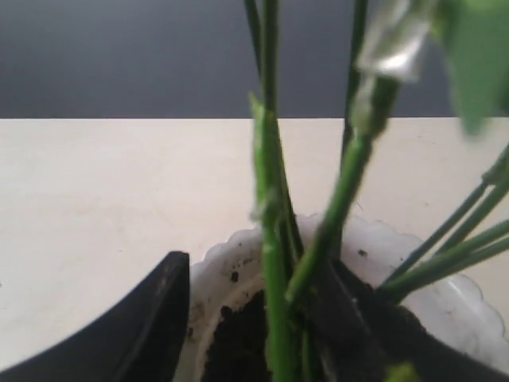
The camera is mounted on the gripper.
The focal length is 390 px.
For the arm to point straight at the dark soil at (238, 341), its up/down shift in the gripper's own frame is 5.9 centimetres down.
Seen from the wrist camera, the pot at (223, 270) is offset from the fingertips by 1.3 centimetres left.
The sideways correction needed to align the end effector with the dark soil at (238, 341) is 0.5 centimetres left.
The fingertips would draw even with the pot at (223, 270) after a forward move of 5.6 centimetres.
